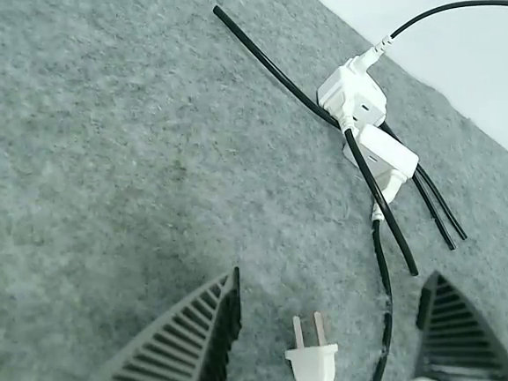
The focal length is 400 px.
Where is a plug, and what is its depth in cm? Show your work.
Pixel: (312, 360)
Edge pixels: (290, 365), (334, 369)
Size in the image = sqrt((334 - 290)^2 + (369 - 365)^2) = 44 px
Real size: about 1.9 cm
Depth = focal length * real size / size in the image = 400 * 1.9 / 44 = 17.3 cm
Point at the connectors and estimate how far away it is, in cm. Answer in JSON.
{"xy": [352, 96], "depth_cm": 26.1}
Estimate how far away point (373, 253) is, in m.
0.223
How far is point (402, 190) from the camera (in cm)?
25.9
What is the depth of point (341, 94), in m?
0.256
